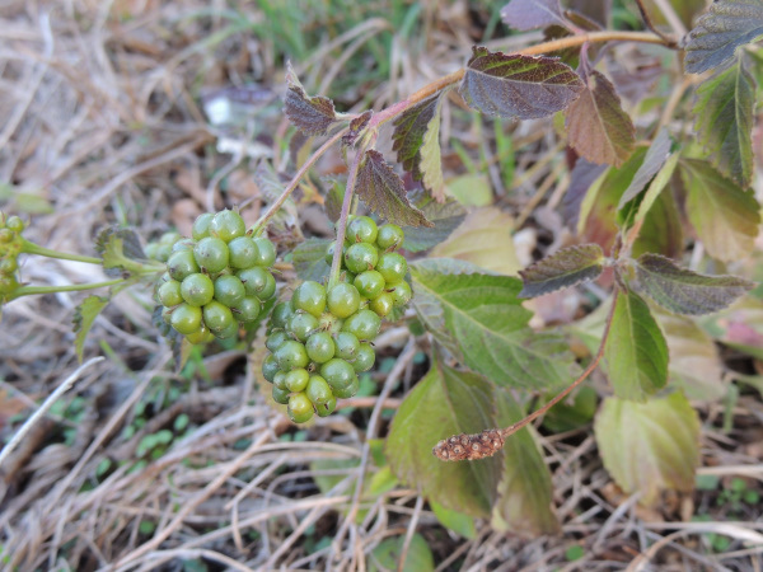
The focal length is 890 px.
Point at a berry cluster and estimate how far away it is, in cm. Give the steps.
Pixel: (336, 323)
Opposite edges: (288, 409), (394, 226)
Apparent size = √((394 − 288)² + (409 − 226)²) = 211 px
True size ≈ 3.8 cm
Distance = focal length × true size ÷ apparent size = 890 × 3.8 ÷ 211 = 16.0 cm
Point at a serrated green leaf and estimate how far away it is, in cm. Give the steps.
Pixel: (487, 324)
Opposite edges: (411, 266), (565, 384)
Apparent size = √((565 − 411)² + (384 − 266)²) = 194 px
True size ≈ 4.7 cm
Distance = focal length × true size ÷ apparent size = 890 × 4.7 ÷ 194 = 21.6 cm
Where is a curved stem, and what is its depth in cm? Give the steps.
Pixel: (296, 181)
Opposite edges: (253, 233), (345, 127)
Apparent size = √((345 − 253)² + (233 − 127)²) = 140 px
True size ≈ 2.7 cm
Distance = focal length × true size ÷ apparent size = 890 × 2.7 ÷ 140 = 17.2 cm
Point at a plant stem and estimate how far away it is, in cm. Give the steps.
Pixel: (343, 220)
Opposite edges: (329, 289), (359, 149)
Apparent size = √((359 − 329)² + (289 − 149)²) = 143 px
True size ≈ 2.6 cm
Distance = focal length × true size ÷ apparent size = 890 × 2.6 ÷ 143 = 16.2 cm
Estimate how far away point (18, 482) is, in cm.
28.9
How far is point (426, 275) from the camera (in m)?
0.217
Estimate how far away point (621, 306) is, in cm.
21.1
